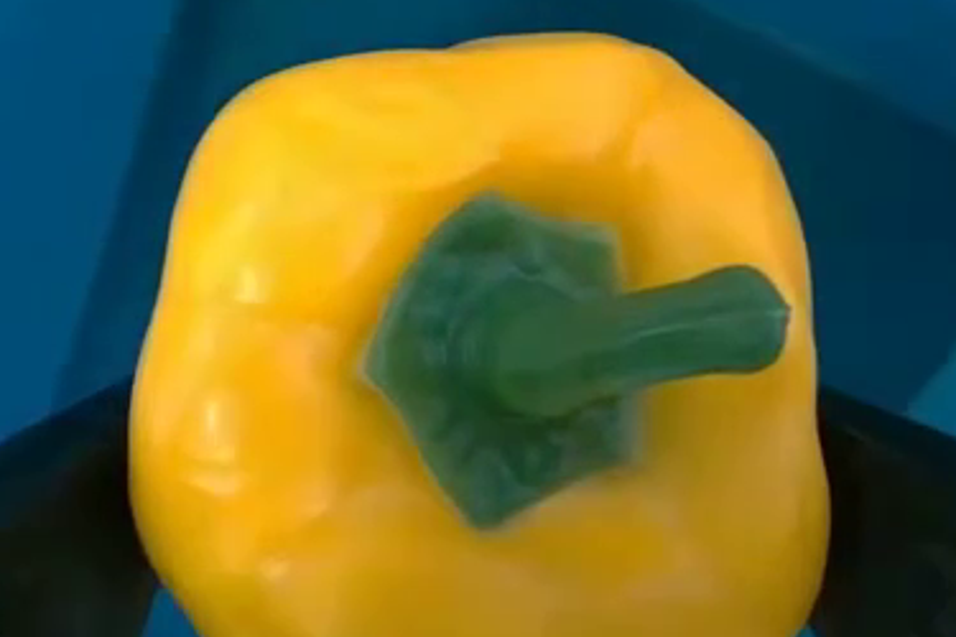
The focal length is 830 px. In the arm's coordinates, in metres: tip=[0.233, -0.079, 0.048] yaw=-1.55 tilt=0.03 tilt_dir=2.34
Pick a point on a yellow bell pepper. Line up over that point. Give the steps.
Yellow bell pepper: at (480, 355)
Going straight down, the gripper lands at: (461, 404)
Error right in the image: about -0.002 m
Error up in the image: about 0.024 m
Image right, in the arm's axes = (cos(yaw), sin(yaw)) = (cos(-1.55), sin(-1.55)) = (0.021, -1.000)
Image up, in the arm's axes = (-sin(yaw), cos(yaw)) = (1.000, 0.021)
Move = error right * image right + error up * image up = -0.002 * (0.021, -1.000) + 0.024 * (1.000, 0.021) = (0.024, 0.003) m
New position = tip + move = (0.233, -0.079) + (0.024, 0.003) = (0.257, -0.076) m
Distance to move = sqrt(0.024^2 + 0.003^2) = 0.024 m
Already lined up (within 0.02 m)? 0.024 >= 0.02, so no
